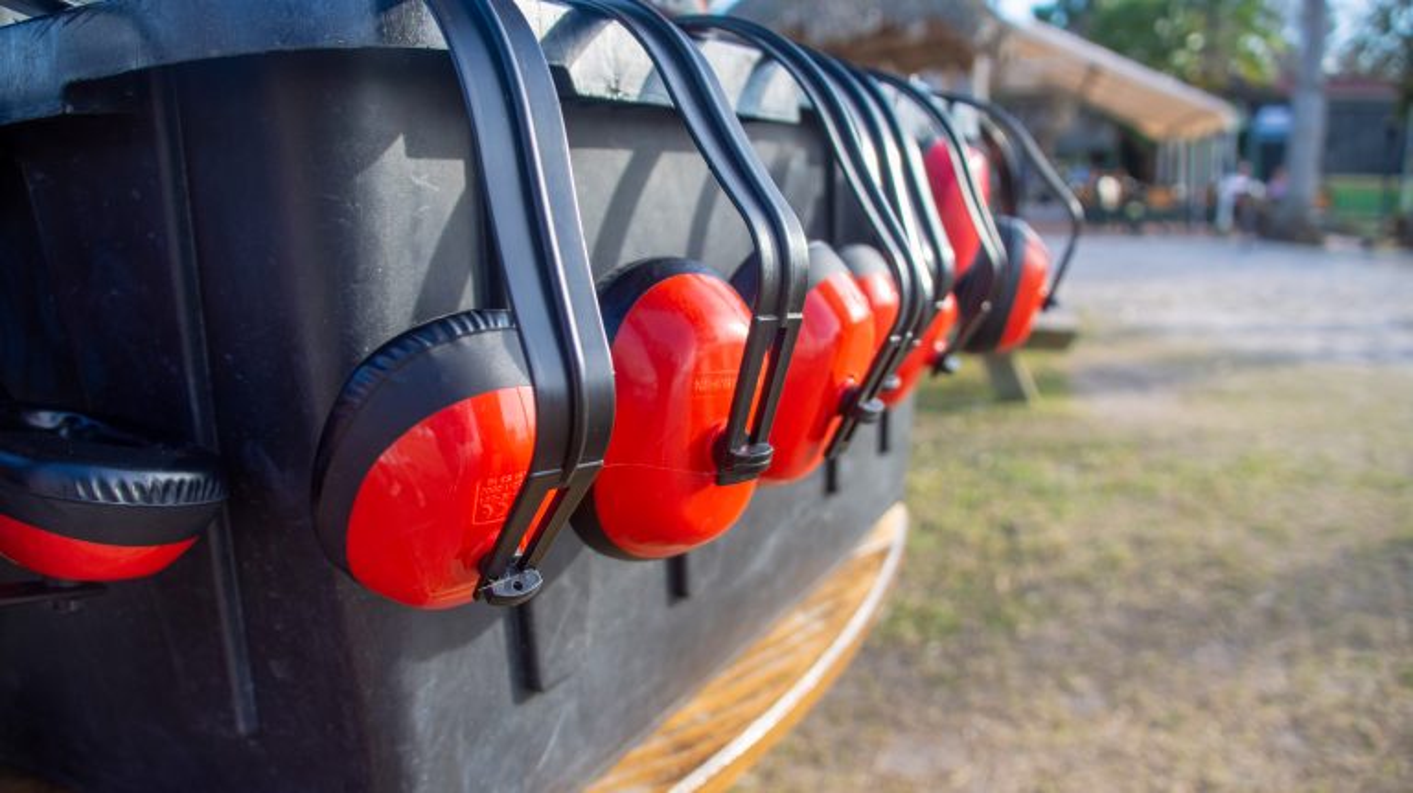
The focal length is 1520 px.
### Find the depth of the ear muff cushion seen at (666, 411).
roughly 50.8 centimetres

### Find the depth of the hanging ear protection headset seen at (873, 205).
roughly 60.7 centimetres

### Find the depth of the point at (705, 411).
roughly 51.4 centimetres

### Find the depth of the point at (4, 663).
roughly 64.0 centimetres

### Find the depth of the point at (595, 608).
roughly 63.7 centimetres

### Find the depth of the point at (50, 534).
roughly 47.8 centimetres

